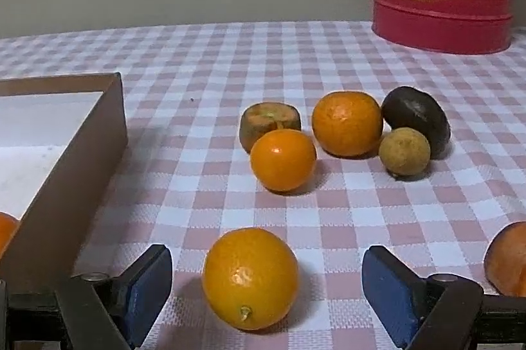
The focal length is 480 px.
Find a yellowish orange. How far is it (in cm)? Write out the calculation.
Pixel: (251, 273)
Edges: (250, 228), (250, 331)
Span in pixels = 331 - 228 = 103 px
Actual span ≈ 3.4 cm
Distance from the camera = focal length * actual span / span in pixels = 480 * 3.4 / 103 = 15.8 cm
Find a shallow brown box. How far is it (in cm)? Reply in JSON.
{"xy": [33, 149], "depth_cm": 26.9}
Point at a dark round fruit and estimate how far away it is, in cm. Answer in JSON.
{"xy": [404, 108], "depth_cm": 24.3}
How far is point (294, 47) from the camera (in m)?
0.44
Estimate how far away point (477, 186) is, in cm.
22.8
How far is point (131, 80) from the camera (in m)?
0.38
